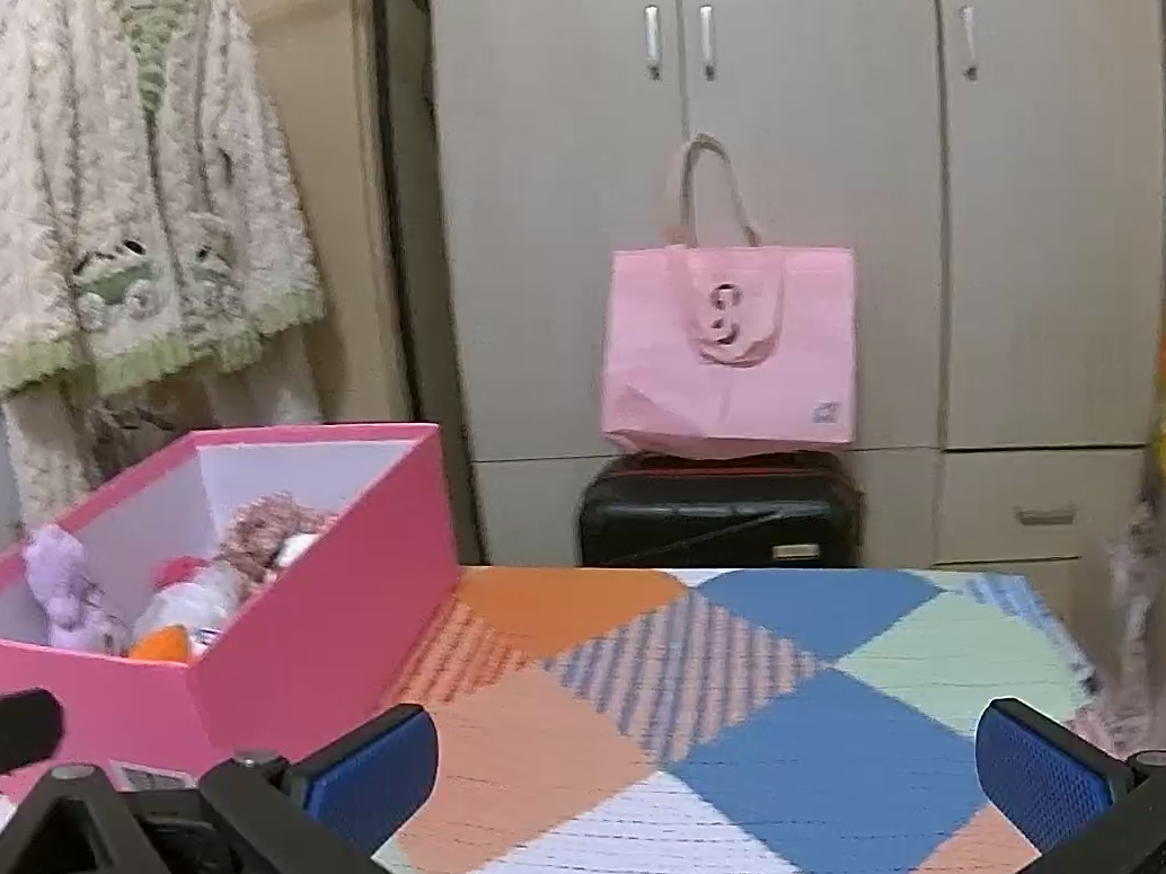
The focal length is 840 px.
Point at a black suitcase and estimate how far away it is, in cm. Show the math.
Location: (717, 512)
Endpoints: (577, 509), (863, 509)
Size in pixels = 863 − 577 = 286 px
Real size ≈ 35.8 cm
Depth = focal length × real size / size in pixels = 840 × 35.8 / 286 = 105.1 cm
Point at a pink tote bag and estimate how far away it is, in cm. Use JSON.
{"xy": [729, 347], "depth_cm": 104.7}
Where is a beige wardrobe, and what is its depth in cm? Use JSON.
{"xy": [796, 76], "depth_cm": 101.3}
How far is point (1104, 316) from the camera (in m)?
1.12
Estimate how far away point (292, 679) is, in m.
0.34
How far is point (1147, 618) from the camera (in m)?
1.19
